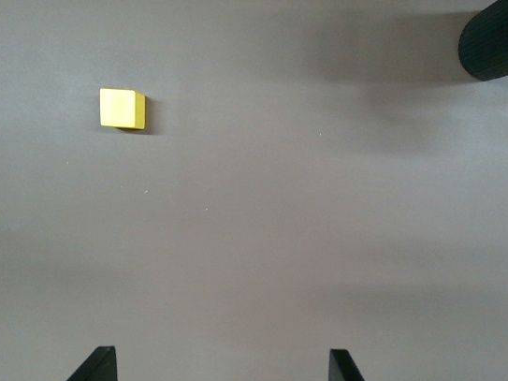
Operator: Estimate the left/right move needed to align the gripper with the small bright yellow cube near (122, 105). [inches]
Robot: 6.4 in to the left
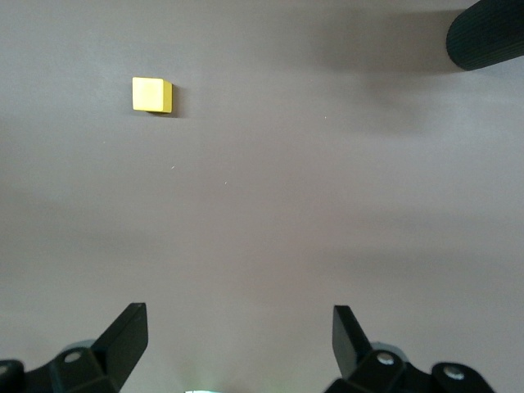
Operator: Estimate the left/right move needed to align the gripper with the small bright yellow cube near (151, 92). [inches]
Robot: 6.4 in to the left
